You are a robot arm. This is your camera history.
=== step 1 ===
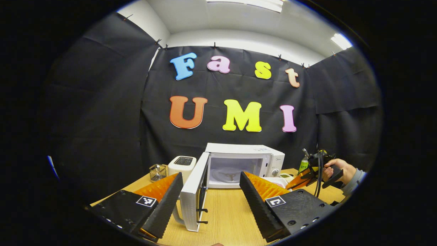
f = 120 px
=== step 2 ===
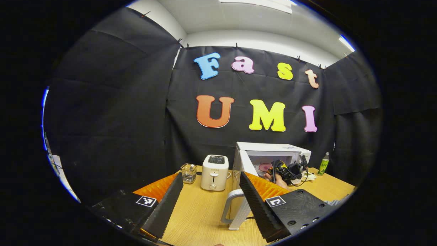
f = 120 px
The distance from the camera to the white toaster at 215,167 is 18 inches.
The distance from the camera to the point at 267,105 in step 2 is 36 inches.
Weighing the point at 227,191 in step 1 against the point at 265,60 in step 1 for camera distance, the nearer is the point at 227,191 in step 1.
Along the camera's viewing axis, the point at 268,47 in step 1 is 40 inches out.
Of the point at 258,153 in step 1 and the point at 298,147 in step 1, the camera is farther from the point at 298,147 in step 1.
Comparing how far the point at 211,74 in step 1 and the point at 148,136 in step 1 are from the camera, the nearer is the point at 148,136 in step 1.
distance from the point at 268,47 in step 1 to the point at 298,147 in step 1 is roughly 53 inches
